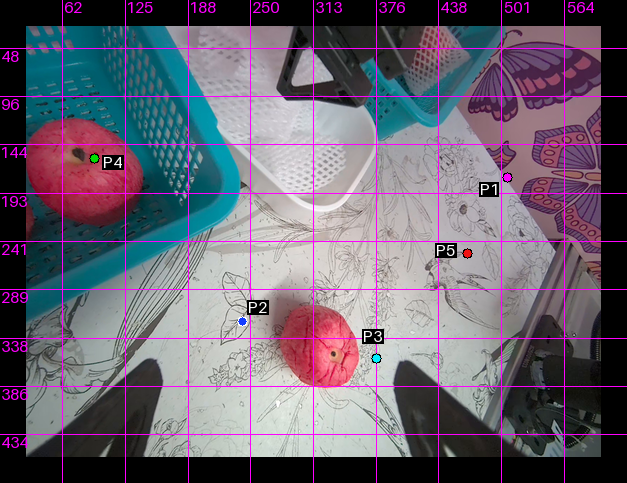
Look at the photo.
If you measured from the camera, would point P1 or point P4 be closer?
point P4
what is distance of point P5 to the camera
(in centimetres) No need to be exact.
43
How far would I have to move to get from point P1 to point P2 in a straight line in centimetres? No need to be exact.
65
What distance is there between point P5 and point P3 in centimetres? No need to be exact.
24
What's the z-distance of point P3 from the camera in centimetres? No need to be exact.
31
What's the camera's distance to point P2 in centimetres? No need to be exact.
24
